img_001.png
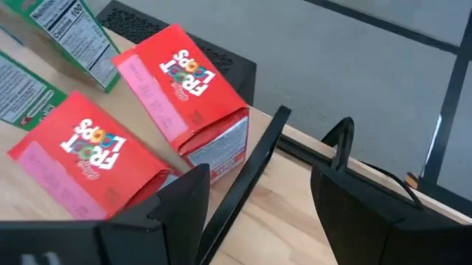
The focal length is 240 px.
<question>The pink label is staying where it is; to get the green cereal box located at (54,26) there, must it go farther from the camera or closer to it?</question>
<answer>closer</answer>
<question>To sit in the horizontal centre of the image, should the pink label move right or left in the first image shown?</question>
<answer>right</answer>
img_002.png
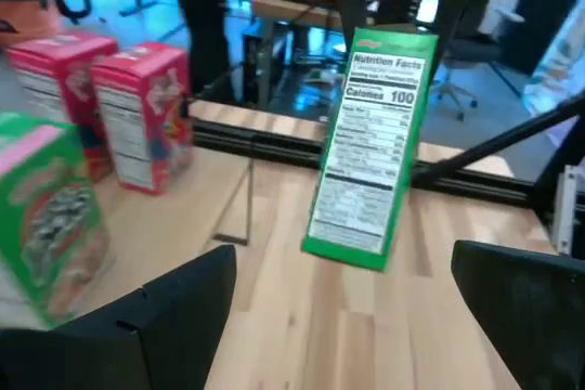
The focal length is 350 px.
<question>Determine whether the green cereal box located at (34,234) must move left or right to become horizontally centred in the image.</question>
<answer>right</answer>
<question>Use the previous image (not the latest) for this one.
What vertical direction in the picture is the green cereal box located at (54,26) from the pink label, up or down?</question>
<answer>up</answer>
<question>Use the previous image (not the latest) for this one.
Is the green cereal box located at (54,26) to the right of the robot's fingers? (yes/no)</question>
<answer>No</answer>
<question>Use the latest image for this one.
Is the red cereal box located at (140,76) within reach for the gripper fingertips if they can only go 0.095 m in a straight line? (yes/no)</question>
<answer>No</answer>
